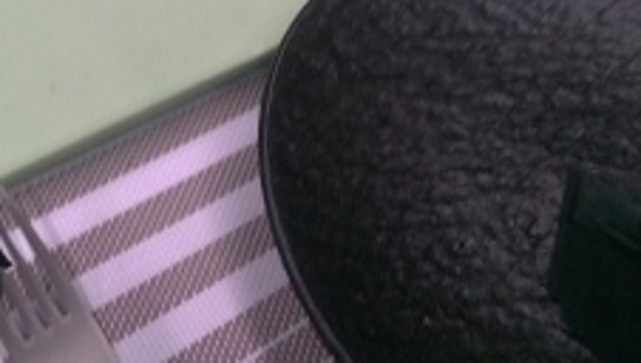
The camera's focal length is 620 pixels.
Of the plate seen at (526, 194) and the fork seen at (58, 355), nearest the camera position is the fork.
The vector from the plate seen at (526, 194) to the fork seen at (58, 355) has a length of 15.1 cm.
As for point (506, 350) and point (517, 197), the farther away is point (517, 197).
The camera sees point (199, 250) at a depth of 18.4 cm.
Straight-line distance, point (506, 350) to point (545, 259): 3.5 cm.
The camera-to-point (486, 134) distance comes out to 21.8 cm.
